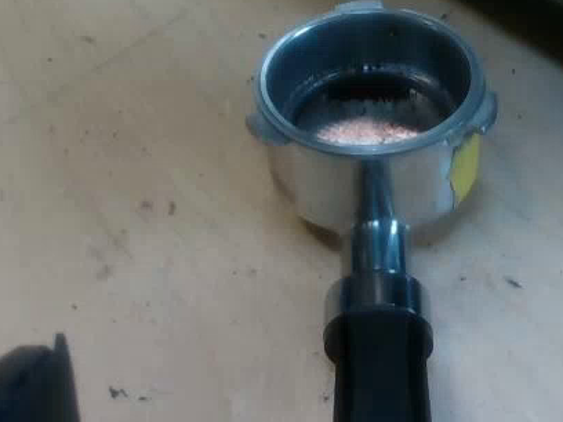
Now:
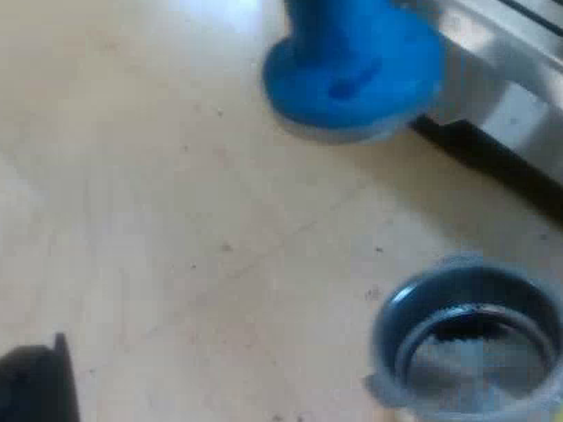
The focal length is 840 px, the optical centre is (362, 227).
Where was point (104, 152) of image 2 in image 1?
out of view
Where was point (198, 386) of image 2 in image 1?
[55, 177]
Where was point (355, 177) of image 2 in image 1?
out of view
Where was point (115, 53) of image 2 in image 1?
out of view
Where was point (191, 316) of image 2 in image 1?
[47, 108]
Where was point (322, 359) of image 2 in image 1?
[198, 145]
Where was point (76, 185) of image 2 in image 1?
out of view
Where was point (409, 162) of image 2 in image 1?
out of view
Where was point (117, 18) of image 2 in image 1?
out of view
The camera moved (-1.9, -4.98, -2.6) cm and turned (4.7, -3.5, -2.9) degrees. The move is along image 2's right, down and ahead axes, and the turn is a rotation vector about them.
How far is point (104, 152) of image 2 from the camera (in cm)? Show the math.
Same point in image 1: out of view, so can't triangulate
Estimated depth ≈ 34.4 cm
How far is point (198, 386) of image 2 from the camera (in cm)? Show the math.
Same point in image 1: (55, 177)
Lens distortion: small
With the camera's turn undone = (55, 177) rotated by (-4.7, 3.5, 2.9) degrees = (114, 232)
Disparity in y = 232 - 386 = -154 px
Pixels from centre = 232 - 227 = 5 px
Depth = (focal length · move down - pixels from centre · move ahead) / disparity = (840 · (-4.98) - 5 · (-2.6)) / (-154) = (-4183.2 - (-13)) / (-154) = -4170.2 / (-154) = 27.1 cm
